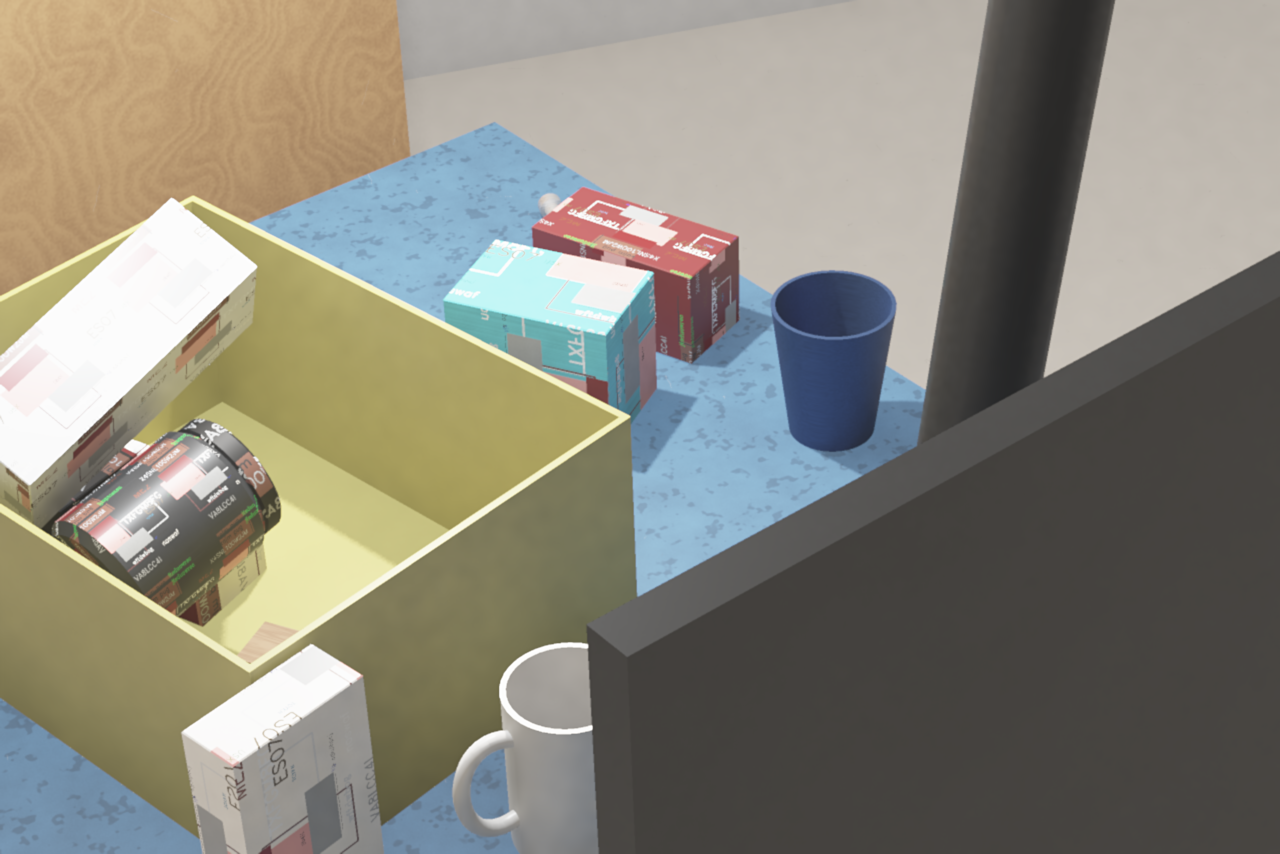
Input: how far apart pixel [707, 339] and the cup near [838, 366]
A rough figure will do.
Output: Roughly 0.2 m.
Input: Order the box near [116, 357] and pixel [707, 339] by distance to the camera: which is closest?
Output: The box near [116, 357].
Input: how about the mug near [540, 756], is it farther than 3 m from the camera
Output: No.
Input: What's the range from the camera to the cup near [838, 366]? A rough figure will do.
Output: Roughly 1.8 m.
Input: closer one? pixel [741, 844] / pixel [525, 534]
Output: Pixel [741, 844].
